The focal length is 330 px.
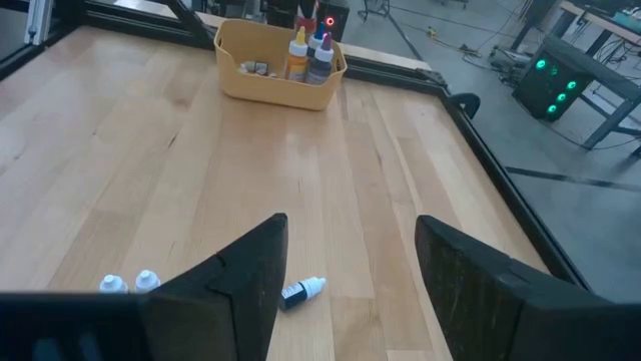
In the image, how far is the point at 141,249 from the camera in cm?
29.6

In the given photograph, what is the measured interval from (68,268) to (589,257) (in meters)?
2.326

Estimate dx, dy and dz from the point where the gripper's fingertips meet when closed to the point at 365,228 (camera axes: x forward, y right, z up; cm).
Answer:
(27.4, 4.2, -4.0)

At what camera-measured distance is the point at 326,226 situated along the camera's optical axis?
370 millimetres

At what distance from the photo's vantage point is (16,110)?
390mm

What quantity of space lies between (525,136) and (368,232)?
2.953 m

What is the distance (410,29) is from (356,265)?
4.534 metres

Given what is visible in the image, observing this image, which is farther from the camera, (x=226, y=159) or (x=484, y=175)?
(x=484, y=175)

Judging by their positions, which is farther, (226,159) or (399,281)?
(226,159)

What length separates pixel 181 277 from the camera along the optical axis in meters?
0.065

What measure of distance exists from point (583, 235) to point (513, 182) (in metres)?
1.959

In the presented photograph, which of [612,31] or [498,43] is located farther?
[498,43]

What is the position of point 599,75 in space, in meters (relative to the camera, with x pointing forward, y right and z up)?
(2.732, 2.384, 0.877)

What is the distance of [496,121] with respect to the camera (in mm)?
2839

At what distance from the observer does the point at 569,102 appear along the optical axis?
2.994 meters

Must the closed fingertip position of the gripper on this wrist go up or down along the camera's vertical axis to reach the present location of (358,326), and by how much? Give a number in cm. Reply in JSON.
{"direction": "down", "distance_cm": 11.5}

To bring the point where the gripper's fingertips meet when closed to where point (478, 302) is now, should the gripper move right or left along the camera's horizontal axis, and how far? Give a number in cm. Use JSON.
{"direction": "right", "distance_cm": 2.3}

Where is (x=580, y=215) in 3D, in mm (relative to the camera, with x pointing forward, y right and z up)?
(2078, 1690, -238)

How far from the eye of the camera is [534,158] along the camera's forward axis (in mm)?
2499

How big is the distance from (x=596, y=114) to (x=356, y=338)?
4.062m

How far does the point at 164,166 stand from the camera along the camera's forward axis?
37.9cm

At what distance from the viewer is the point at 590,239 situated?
6.288ft

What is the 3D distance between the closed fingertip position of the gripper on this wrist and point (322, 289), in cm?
21.9

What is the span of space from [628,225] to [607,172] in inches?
26.40

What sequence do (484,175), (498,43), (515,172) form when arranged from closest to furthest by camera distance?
(484,175)
(515,172)
(498,43)

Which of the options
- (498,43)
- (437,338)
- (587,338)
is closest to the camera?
(587,338)

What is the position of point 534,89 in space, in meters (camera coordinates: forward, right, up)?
(3.185, 2.128, 0.882)
